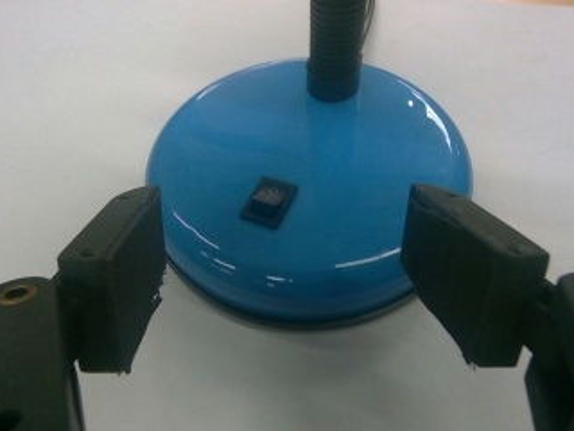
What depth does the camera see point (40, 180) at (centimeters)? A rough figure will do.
about 19 centimetres
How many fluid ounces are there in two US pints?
Two US pints equal 32 US fluid ounces.
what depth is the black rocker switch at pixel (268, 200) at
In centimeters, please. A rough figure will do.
about 15 centimetres
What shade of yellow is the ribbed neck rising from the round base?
It's black, not yellow.
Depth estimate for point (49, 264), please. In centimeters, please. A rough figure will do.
about 16 centimetres
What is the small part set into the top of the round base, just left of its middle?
A switch
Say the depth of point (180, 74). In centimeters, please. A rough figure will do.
about 25 centimetres
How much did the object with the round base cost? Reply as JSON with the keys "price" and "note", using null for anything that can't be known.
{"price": null, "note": "The photo doesn't show what it cost."}
